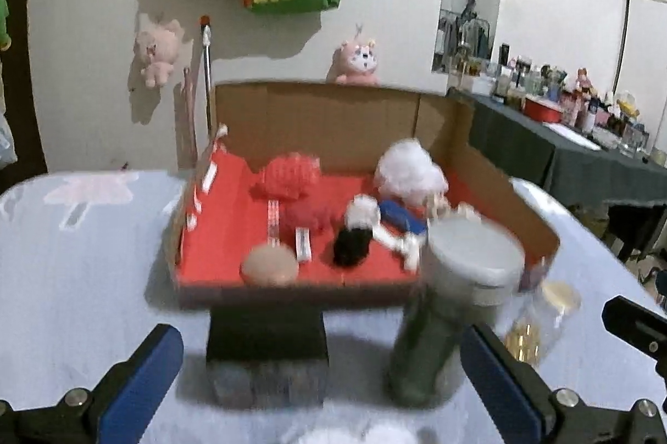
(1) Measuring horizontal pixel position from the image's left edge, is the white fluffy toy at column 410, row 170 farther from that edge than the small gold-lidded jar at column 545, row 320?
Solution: no
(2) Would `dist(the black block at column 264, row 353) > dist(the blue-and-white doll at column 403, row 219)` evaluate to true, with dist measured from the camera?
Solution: no
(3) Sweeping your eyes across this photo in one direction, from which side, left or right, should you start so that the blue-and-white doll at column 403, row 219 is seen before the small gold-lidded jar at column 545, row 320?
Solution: left
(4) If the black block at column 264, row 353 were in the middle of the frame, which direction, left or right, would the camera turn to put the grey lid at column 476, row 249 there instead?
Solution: right
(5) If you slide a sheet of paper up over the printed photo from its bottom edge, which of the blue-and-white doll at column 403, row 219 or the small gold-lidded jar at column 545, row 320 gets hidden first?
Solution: the small gold-lidded jar
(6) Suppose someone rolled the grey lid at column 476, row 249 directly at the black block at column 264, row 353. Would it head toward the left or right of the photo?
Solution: left
